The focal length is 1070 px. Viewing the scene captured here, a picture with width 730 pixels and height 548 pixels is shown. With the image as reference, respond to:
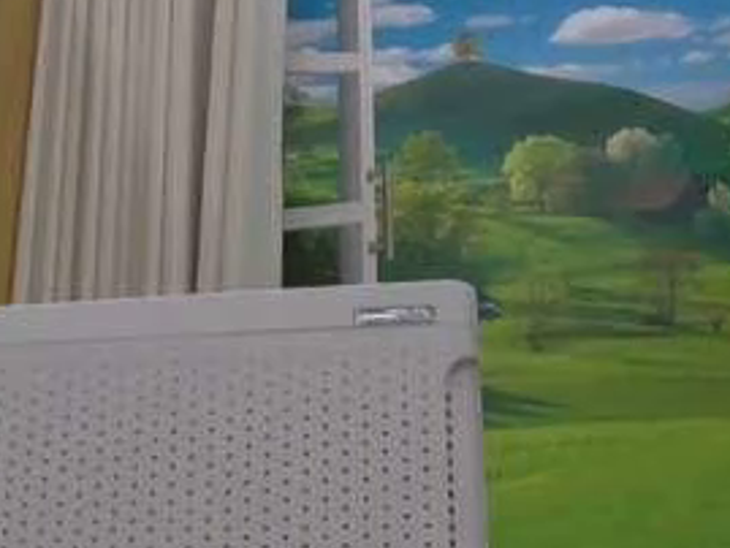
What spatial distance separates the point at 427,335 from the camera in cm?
92.8

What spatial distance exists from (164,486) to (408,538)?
21.3cm

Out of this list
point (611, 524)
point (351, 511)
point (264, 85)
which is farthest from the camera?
point (264, 85)

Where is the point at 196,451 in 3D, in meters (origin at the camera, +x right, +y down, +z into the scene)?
(-0.146, 0.153, 0.906)

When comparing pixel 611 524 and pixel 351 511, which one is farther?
pixel 611 524

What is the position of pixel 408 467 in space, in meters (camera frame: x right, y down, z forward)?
(0.035, 0.161, 0.882)

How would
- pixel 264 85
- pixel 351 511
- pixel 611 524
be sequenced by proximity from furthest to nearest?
pixel 264 85 > pixel 611 524 > pixel 351 511

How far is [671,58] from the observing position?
1.592 metres

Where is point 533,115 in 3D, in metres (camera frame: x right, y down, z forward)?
(0.234, -0.222, 1.585)

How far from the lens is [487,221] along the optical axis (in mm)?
1530

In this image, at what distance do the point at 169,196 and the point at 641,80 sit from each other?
683 millimetres

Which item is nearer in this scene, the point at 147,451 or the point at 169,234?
the point at 147,451

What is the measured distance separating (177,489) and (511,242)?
0.749m

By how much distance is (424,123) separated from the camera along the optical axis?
5.254 ft

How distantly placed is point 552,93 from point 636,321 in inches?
14.24

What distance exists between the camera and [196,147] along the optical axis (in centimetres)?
149.2

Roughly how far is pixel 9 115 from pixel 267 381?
717 mm

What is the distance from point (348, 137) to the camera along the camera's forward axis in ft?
5.276

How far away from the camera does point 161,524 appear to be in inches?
34.75

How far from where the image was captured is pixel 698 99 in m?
1.562

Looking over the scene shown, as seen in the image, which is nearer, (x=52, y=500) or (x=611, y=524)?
(x=52, y=500)

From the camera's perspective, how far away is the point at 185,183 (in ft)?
4.757

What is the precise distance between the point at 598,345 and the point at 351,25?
2.037 feet
